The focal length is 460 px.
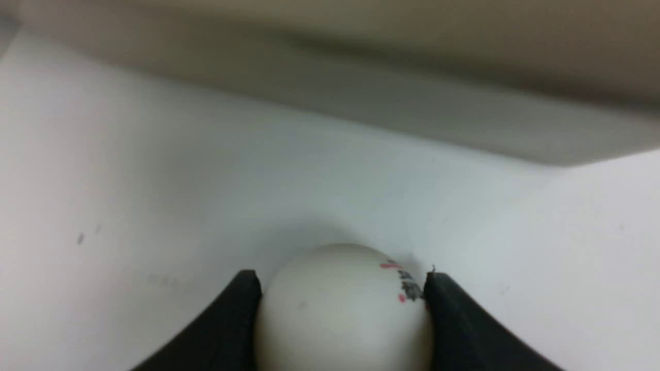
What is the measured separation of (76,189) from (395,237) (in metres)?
0.095

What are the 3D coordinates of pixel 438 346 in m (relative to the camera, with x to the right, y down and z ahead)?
(0.023, 0.034, 0.102)

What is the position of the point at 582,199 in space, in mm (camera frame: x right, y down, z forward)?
(71, 2, 132)

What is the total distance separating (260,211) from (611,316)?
0.323ft

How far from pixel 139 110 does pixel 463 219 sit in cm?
10.4

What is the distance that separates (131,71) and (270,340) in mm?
103

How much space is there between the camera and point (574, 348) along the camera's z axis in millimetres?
120

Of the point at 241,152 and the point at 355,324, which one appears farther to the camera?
the point at 241,152

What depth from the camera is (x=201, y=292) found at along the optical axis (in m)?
0.128

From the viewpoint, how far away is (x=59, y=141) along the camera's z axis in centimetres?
14.5

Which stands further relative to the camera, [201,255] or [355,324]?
[201,255]

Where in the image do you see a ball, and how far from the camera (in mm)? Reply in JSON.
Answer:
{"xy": [341, 308], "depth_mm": 92}

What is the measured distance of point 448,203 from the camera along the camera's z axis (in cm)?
13.3

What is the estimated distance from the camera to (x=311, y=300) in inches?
3.69

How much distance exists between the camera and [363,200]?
13.5cm

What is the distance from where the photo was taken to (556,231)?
13.0 cm

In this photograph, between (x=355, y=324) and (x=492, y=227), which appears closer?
(x=355, y=324)

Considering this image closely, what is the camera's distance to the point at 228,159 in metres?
0.141
